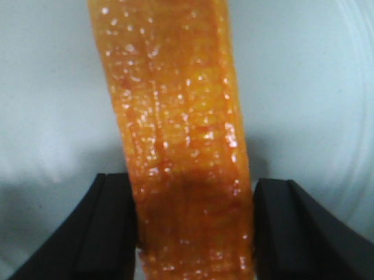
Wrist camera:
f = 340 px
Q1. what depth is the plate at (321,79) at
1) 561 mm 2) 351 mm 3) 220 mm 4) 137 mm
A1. 4

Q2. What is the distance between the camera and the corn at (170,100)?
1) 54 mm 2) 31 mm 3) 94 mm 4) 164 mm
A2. 3

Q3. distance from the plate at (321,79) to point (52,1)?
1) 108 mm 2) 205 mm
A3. 1

